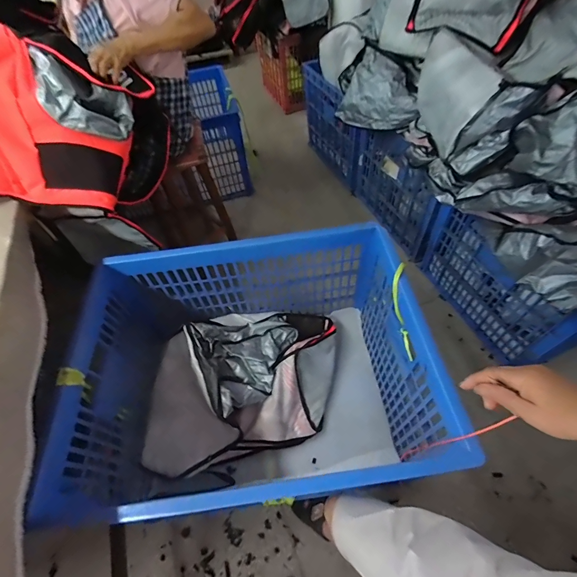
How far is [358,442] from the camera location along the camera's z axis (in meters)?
0.994

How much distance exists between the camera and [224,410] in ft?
2.872

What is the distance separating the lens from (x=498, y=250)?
2.857 ft

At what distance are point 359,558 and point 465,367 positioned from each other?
91.4 centimetres

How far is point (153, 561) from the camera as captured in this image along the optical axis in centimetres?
91.8

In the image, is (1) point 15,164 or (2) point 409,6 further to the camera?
(2) point 409,6

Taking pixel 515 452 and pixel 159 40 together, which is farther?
pixel 515 452

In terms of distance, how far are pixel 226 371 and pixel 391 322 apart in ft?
1.691

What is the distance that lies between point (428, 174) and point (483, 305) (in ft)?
1.897

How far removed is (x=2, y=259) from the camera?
0.653 m

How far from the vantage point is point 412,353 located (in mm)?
763

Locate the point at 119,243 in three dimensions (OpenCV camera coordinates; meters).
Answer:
(-0.547, -0.146, 1.028)

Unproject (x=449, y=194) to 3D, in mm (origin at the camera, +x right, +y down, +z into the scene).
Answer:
(464, -269, 915)

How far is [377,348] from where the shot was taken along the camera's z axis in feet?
3.418

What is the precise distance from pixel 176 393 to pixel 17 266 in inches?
20.72

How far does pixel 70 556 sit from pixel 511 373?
1291mm

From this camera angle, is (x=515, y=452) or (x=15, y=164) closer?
(x=15, y=164)

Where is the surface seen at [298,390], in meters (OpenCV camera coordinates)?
(0.031, 0.325, 1.014)

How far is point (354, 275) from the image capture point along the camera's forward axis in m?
1.053

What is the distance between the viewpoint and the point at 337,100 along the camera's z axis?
156.0cm

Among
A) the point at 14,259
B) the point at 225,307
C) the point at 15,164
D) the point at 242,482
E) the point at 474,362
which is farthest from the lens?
the point at 474,362

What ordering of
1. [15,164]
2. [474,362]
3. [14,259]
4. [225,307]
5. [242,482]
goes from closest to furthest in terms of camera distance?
[14,259] < [15,164] < [242,482] < [225,307] < [474,362]

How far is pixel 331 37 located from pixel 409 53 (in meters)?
0.487
